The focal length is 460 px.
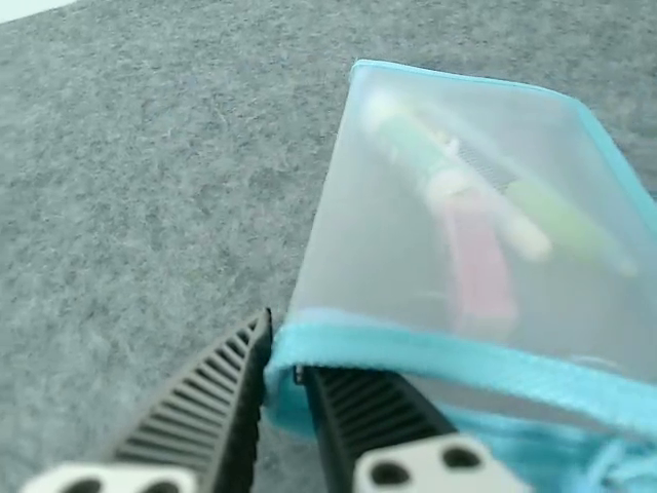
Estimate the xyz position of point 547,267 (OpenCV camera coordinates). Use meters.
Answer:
(0.080, 0.005, 0.170)

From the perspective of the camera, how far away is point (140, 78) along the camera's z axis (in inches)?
10.69

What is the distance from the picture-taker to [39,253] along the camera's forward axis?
0.215m

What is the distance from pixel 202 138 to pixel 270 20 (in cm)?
10.9

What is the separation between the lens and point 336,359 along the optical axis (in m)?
0.092

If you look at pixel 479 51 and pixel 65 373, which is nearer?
pixel 65 373

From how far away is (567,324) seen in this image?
0.159 metres

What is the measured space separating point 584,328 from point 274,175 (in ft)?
0.485

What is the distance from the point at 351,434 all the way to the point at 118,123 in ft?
0.768

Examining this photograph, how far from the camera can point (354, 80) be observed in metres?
0.244

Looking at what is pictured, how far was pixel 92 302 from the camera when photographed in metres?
0.201

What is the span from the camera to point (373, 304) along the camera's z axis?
0.537 ft

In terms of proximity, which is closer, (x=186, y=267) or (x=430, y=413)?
(x=430, y=413)

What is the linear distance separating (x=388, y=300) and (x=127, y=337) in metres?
0.109

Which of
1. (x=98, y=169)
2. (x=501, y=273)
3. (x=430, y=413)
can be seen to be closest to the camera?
(x=430, y=413)

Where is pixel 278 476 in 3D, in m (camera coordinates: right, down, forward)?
(-0.017, 0.079, 0.164)

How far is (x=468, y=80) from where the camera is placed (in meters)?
0.224

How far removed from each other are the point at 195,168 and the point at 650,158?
21.8cm

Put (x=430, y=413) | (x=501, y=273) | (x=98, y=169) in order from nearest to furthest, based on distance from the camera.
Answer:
(x=430, y=413), (x=501, y=273), (x=98, y=169)

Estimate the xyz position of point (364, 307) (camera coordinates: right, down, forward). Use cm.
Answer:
(1.3, 1.9, 16.3)

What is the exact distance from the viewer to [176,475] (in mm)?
66

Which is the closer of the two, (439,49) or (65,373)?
(65,373)

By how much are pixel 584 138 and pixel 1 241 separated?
0.887 ft
